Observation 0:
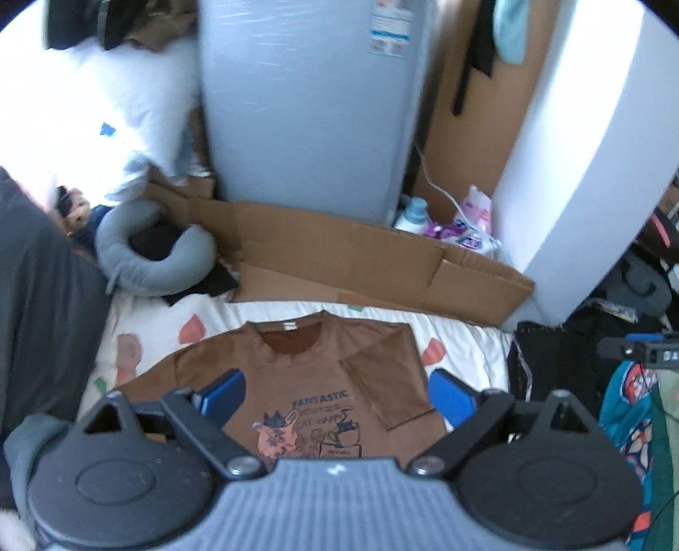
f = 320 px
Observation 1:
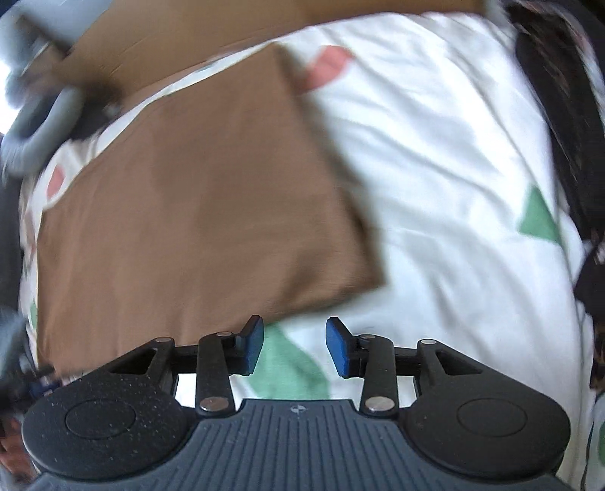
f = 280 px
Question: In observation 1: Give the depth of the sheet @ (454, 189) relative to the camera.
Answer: 16.7 centimeters, roughly.

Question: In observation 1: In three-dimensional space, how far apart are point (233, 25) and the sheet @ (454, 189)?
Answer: Approximately 40.0 centimeters.

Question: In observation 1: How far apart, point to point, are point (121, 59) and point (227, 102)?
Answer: Around 40.9 centimeters.

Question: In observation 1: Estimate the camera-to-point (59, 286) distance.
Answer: Roughly 35.3 centimeters from the viewpoint.

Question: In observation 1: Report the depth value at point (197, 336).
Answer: Maybe 21.0 centimeters.

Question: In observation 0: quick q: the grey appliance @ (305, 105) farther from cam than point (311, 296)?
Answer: No.

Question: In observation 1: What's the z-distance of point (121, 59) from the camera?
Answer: About 39.2 centimeters from the camera.

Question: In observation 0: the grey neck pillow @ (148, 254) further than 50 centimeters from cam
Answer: Yes.

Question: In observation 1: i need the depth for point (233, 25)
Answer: Its depth is about 31.3 centimeters.

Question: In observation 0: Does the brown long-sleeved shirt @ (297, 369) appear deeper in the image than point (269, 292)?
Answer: No.

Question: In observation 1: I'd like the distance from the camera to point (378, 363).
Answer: I'd say 7.7 centimeters.

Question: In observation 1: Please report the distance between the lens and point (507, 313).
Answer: 13.1 centimeters or so.

